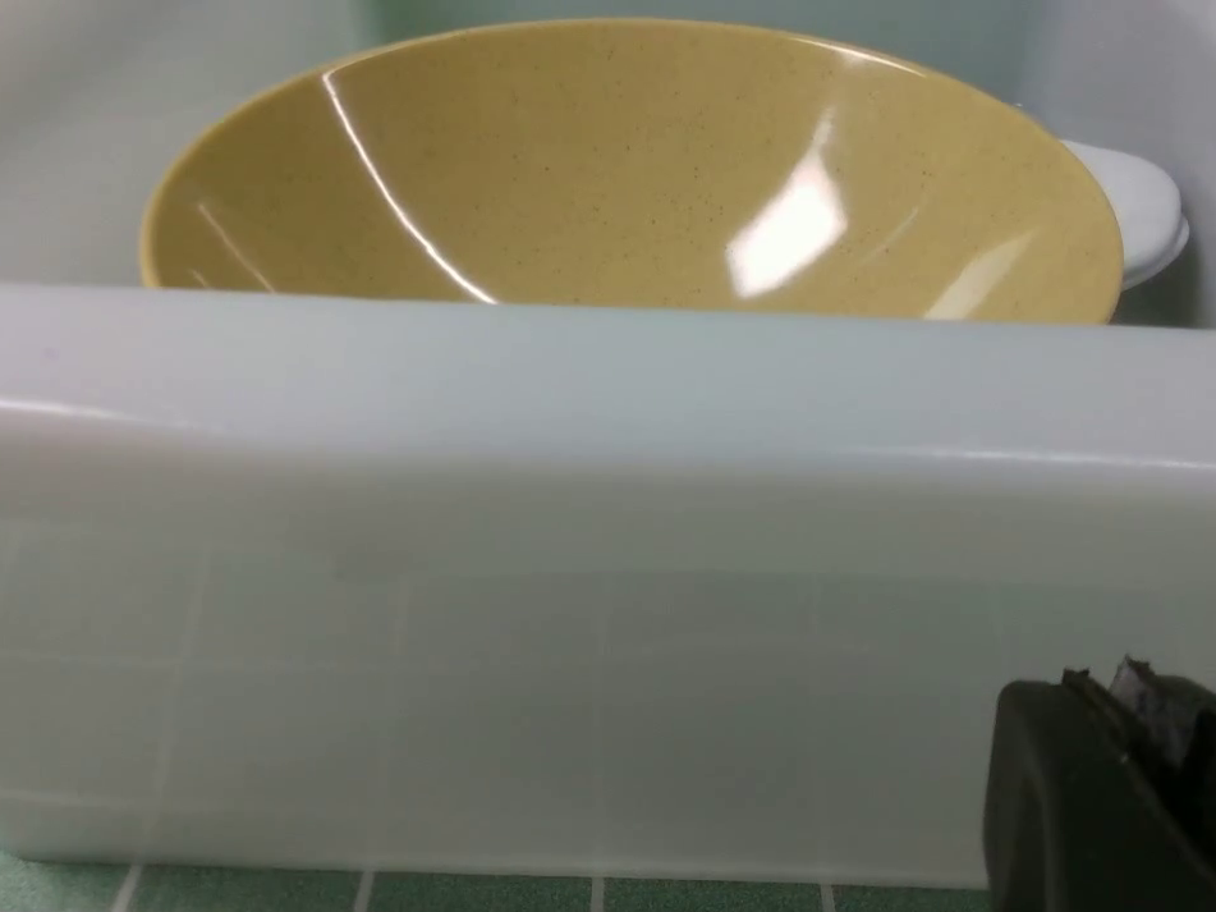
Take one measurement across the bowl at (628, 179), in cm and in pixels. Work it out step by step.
Actual span ≈ 21.5 cm
Opposite edges: (188, 148), (1095, 180)
Span in the image = √((1095 − 188)² + (180 − 148)²) = 908 px
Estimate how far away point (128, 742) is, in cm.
19.3
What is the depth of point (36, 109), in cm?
28.1
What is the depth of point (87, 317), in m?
0.138
